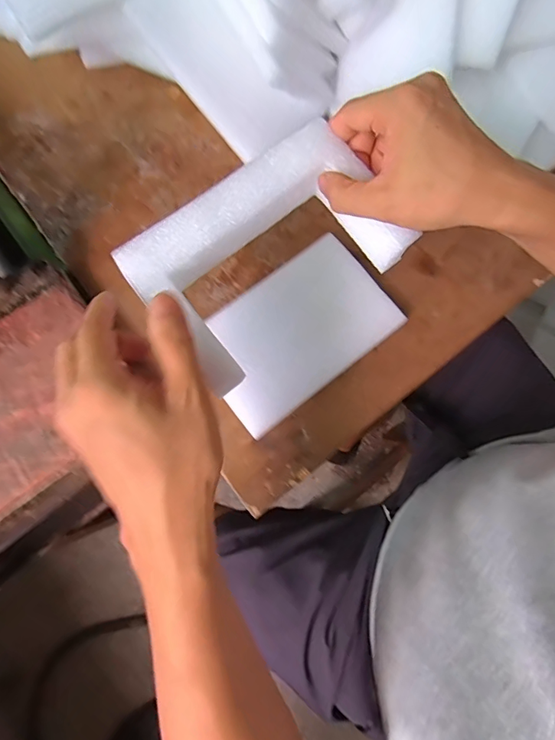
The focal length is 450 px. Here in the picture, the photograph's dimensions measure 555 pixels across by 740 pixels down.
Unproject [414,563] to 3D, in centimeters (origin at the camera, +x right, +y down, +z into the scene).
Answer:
(10.7, 15.2, 34.9)

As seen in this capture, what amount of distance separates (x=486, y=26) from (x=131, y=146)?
34.7cm

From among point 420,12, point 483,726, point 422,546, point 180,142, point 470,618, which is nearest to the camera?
point 483,726

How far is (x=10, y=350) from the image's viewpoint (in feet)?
1.262

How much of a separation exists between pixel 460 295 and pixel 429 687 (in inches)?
12.57

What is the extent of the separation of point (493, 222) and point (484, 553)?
0.211 m

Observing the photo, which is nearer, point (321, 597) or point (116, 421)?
point (116, 421)

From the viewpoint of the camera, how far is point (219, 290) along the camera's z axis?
42.5 centimetres

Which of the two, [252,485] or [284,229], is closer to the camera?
[252,485]

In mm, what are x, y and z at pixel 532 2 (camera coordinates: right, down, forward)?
(228, -329, 398)

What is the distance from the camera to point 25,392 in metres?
0.379

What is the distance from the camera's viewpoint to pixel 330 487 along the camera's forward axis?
46.42 inches

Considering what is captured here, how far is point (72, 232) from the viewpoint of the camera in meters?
0.435

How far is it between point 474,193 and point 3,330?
383 millimetres

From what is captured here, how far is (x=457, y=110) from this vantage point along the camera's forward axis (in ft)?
0.862

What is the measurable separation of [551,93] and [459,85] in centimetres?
8.3

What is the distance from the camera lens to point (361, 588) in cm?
46.9

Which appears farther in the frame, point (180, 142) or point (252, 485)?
point (180, 142)

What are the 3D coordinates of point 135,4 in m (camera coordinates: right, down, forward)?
(-0.122, -0.314, 0.383)

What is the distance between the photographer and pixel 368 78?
1.427 feet

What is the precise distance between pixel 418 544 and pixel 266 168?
30.9 cm

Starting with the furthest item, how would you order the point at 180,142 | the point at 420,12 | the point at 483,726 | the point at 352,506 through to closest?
the point at 352,506
the point at 180,142
the point at 420,12
the point at 483,726

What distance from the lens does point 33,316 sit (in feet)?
1.285
